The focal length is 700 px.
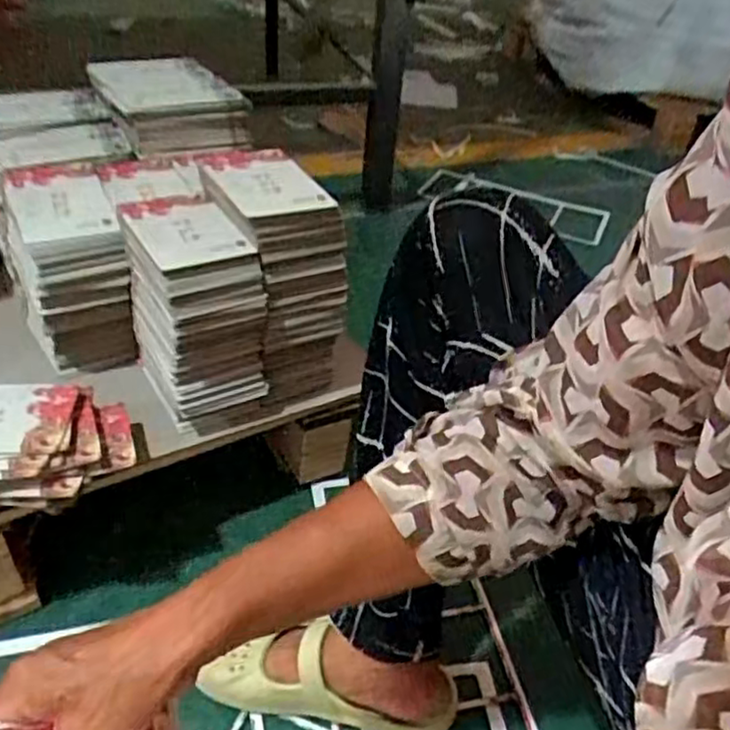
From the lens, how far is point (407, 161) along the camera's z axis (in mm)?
1632

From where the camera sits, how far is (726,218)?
0.233 metres

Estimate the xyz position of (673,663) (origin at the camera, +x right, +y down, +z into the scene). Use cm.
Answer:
(12.4, 12.0, 28.0)

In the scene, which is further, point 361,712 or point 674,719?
point 361,712

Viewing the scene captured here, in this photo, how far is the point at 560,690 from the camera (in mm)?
675

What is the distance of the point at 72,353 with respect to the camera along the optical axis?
739 mm

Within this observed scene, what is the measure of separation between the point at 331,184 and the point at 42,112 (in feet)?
2.774

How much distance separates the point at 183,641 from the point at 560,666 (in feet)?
1.559

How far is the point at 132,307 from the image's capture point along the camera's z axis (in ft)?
2.399

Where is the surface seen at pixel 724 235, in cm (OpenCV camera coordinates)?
(12.2, -4.4, 23.6)

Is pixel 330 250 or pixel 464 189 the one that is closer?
pixel 330 250

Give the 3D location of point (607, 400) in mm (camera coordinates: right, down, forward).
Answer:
(111, 16, 319)

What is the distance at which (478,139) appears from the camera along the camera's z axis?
1.770 meters

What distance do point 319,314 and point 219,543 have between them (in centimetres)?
29.4

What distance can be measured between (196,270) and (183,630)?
1.096 ft

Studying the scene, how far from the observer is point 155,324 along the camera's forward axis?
0.644 meters

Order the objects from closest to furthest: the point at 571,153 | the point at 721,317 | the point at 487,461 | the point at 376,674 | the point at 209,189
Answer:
the point at 721,317, the point at 487,461, the point at 376,674, the point at 209,189, the point at 571,153

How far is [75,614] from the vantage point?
0.701m

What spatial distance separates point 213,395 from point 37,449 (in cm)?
16.7

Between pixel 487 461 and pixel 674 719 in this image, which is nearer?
pixel 674 719

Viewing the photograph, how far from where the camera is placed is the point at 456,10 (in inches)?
104.19

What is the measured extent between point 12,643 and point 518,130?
1640 millimetres

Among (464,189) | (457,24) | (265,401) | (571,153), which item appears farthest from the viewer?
(457,24)
